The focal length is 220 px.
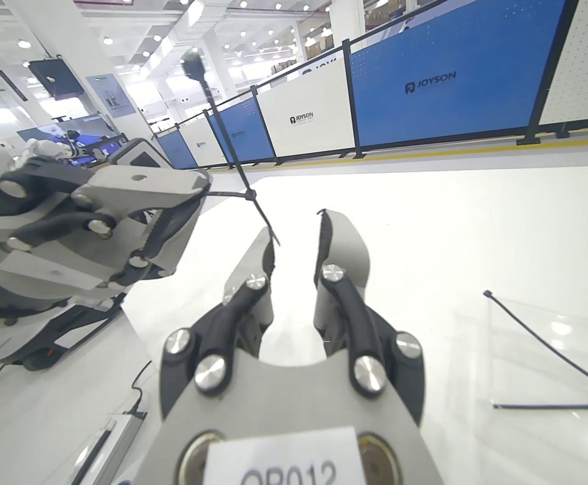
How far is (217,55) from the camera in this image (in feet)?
17.686

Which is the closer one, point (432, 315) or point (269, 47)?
point (432, 315)

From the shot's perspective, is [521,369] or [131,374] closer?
[521,369]

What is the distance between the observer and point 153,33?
5163 millimetres

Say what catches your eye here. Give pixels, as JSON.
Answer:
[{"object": "thin black zip tie", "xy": [227, 195]}, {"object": "clear plastic sheet", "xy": [528, 358]}]

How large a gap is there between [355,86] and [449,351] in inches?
98.84

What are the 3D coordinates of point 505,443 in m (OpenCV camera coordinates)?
(0.136, 0.138, 0.132)

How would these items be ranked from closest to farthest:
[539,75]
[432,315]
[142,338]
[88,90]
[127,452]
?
1. [432,315]
2. [142,338]
3. [127,452]
4. [539,75]
5. [88,90]

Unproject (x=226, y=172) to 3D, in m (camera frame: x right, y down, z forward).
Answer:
(-1.193, -1.027, 3.538)

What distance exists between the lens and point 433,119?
75.19 inches

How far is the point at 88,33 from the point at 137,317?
642.9cm

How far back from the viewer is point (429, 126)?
1959mm

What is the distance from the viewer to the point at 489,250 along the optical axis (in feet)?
0.848

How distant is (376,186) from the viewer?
47.3 centimetres

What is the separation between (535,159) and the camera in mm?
1437

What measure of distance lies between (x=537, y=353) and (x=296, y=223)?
1.169ft

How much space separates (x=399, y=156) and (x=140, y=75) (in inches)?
260.90

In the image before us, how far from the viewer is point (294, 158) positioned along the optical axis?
3.016 metres
